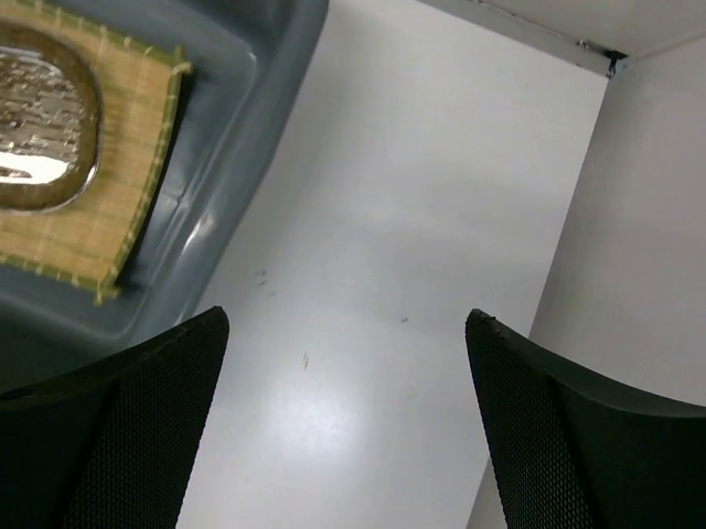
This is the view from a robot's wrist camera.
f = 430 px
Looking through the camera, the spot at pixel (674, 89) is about 16.0 inches away.
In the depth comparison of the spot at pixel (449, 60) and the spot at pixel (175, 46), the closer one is the spot at pixel (175, 46).
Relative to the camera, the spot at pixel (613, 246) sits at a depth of 16.9 inches.
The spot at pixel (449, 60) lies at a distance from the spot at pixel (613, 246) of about 9.8 inches.
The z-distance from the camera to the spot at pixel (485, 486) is 19.6 inches.
